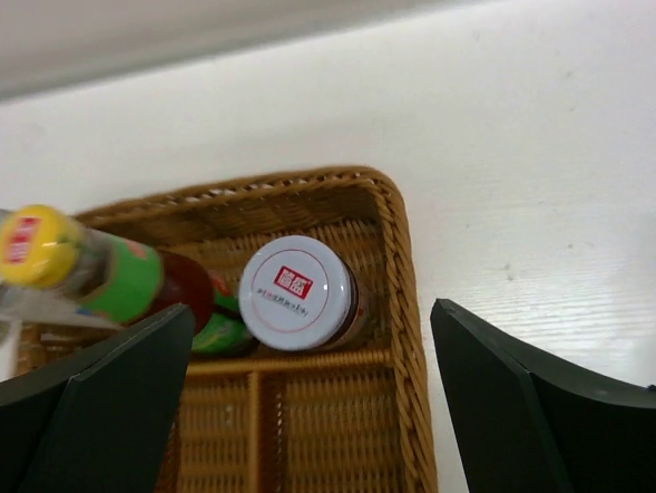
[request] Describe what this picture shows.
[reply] A brown woven basket with compartments holds a white-lidded jar and a bottle with a yellow cap on a white surface, with two dark gripper fingers at the bottom edges of the view.
[request] Please give distance of the white-lidded jar at (299,293) from the spot at (453,45). [mm]
[reply] 276 mm
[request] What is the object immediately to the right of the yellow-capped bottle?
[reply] A jar with a white lid
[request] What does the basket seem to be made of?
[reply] Woven wicker or rattan
[request] Which one is closer to the lens, the spot at (128,158) or the white-lidded jar at (299,293), in this image?
[reply] The white-lidded jar at (299,293)
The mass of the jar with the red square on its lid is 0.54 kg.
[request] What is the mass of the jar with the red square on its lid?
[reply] 0.54 kg
